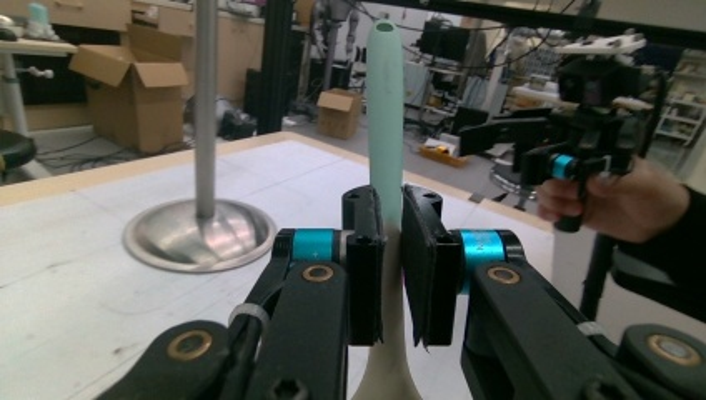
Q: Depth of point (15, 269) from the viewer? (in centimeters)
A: Around 28.7 centimeters
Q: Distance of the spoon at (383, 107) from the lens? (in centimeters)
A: Around 9.8 centimeters
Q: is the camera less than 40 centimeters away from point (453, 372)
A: Yes
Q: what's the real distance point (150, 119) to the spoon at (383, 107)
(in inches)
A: Around 92.6 inches
